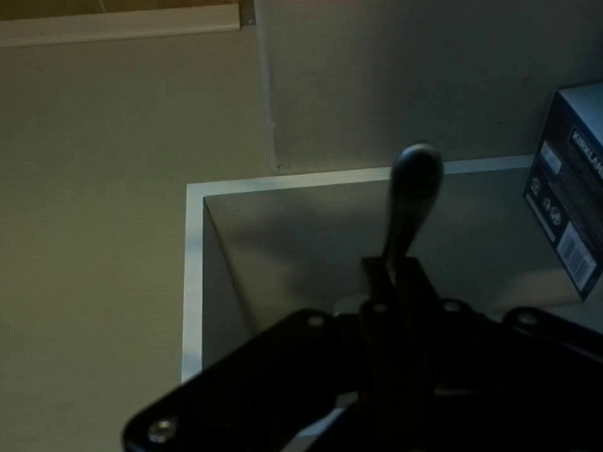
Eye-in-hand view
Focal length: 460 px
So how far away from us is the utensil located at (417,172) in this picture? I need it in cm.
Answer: 12.2 centimetres, roughly.
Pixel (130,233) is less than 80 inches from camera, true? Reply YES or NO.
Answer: YES
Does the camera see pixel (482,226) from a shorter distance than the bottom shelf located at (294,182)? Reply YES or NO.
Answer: NO
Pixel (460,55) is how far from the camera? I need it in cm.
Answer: Somewhere near 29.9 centimetres.
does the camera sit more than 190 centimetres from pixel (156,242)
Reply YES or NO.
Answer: NO
